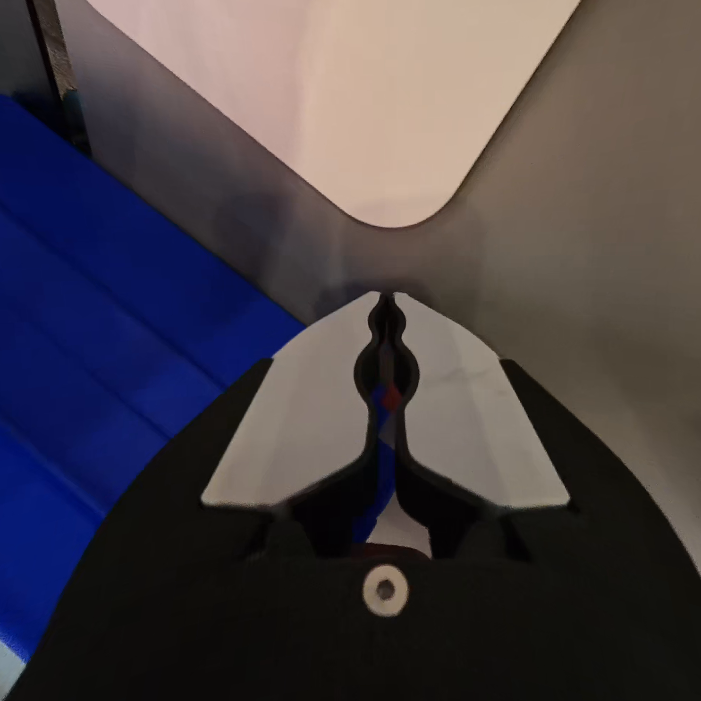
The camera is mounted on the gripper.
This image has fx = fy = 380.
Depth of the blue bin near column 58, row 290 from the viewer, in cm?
approximately 15.4 cm
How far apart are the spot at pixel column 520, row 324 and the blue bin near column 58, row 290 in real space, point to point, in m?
approximately 0.168 m
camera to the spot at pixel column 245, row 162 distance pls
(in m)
approximately 0.144 m
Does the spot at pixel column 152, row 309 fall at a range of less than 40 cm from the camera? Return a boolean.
true
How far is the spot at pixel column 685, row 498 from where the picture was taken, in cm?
approximately 12.0 cm
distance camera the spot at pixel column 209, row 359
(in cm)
approximately 15.7 cm
